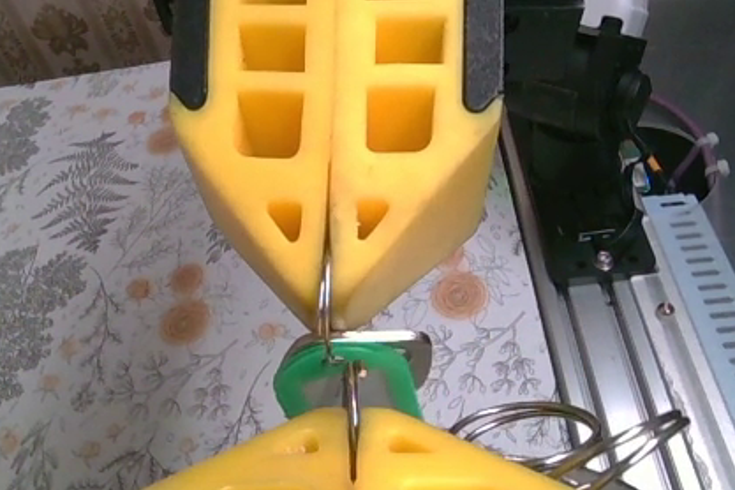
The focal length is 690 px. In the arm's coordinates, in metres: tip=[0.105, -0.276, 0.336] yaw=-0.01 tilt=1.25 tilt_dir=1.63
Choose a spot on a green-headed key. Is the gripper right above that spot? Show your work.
Green-headed key: pixel (337, 369)
Going straight down, the gripper lands: below the image
Gap right in the image ≈ -0.002 m
Gap up in the image ≈ 0.012 m
Image right, in the arm's axes = (cos(yaw), sin(yaw)) = (cos(-0.01), sin(-0.01)) = (1.000, -0.010)
Image up, in the arm's axes = (-sin(yaw), cos(yaw)) = (0.010, 1.000)
Move = gap right * image right + gap up * image up = -0.002 * (1.000, -0.010) + 0.012 * (0.010, 1.000) = (-0.002, 0.012) m
New position = tip + move = (0.105, -0.276) + (-0.002, 0.012) = (0.103, -0.264) m
Length of the move = sqrt((-0.002)^2 + 0.012^2) = 0.012 m
Lined up (within 0.02 m)? 0.012 < 0.02, so yes
